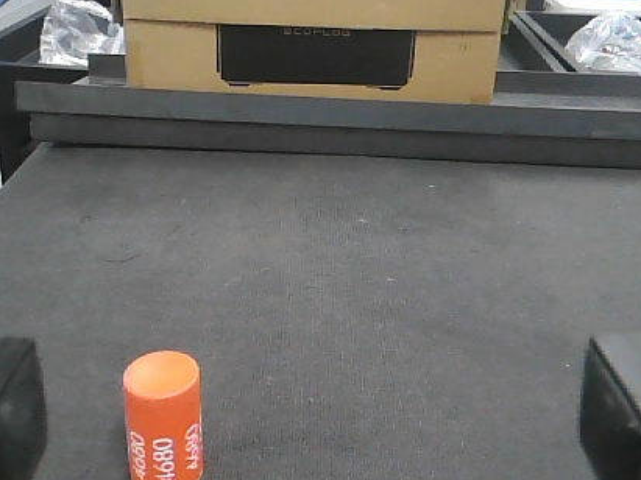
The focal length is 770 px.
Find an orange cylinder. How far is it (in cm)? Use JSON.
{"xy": [161, 382], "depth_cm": 46.2}
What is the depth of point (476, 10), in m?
0.936
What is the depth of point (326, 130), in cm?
96.7
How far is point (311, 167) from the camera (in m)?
0.945
